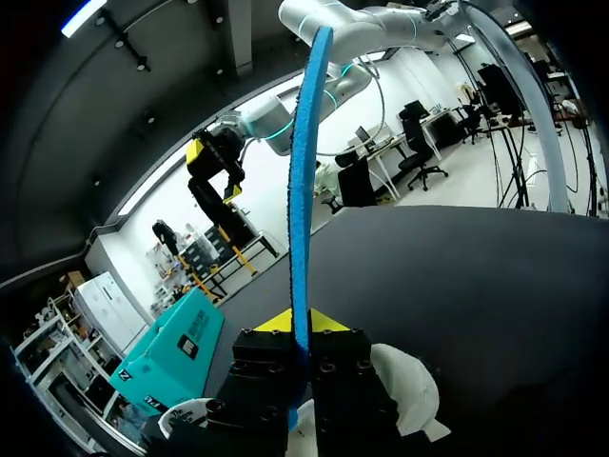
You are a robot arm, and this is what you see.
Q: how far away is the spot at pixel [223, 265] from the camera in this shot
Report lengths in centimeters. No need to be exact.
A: 256 centimeters.
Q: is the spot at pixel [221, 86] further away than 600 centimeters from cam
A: No.
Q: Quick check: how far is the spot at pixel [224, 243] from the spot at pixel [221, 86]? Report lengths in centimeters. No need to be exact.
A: 251 centimeters.
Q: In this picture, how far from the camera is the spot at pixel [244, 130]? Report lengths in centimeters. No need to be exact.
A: 44 centimeters.
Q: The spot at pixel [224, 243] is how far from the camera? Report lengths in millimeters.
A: 2599 millimeters.
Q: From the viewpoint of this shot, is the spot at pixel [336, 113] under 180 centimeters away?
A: No.
